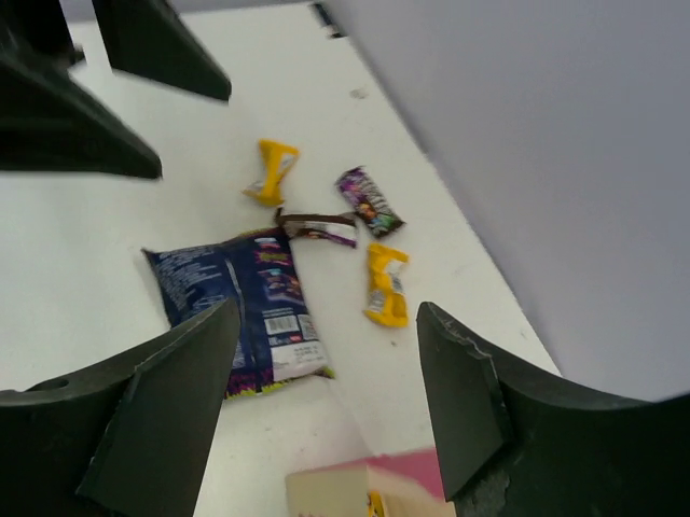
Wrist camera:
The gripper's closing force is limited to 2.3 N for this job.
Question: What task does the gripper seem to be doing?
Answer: Picking up small wrapped packets

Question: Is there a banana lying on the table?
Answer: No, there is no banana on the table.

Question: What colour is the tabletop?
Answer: The tabletop is white.

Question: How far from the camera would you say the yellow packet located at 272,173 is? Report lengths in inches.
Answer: 23.9 inches.

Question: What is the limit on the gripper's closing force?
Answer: 2.3 N

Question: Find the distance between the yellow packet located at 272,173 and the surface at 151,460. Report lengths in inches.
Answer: 21.8 inches.

